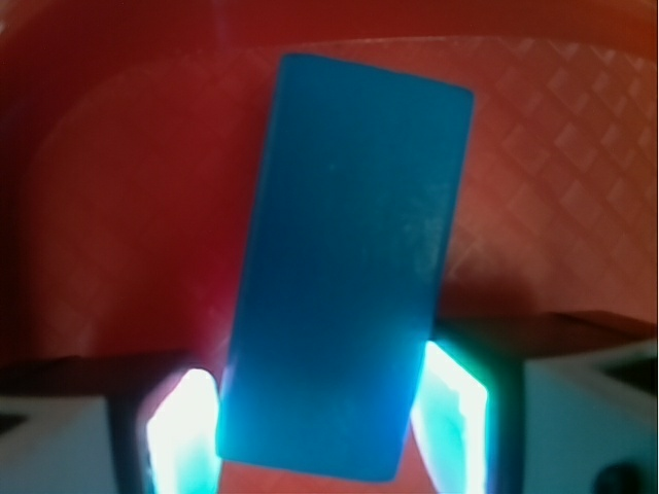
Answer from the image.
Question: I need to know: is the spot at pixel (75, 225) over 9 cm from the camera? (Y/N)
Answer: N

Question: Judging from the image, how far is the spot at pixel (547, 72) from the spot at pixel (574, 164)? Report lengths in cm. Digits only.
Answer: 2.2

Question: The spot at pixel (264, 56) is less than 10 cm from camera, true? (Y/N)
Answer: Y

